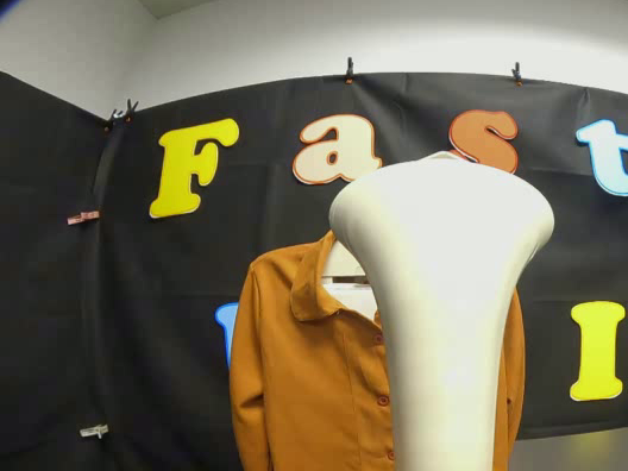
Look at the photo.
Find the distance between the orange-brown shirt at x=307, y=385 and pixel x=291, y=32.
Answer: ~133.9 cm
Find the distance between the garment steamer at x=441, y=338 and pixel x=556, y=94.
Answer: ~121.7 cm
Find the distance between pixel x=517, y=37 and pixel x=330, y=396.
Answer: ~138.2 cm
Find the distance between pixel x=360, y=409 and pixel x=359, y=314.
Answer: ~15.3 cm
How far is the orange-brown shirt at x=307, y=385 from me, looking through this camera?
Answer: ~50.6 cm
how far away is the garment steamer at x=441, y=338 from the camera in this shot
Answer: ~10.3 cm
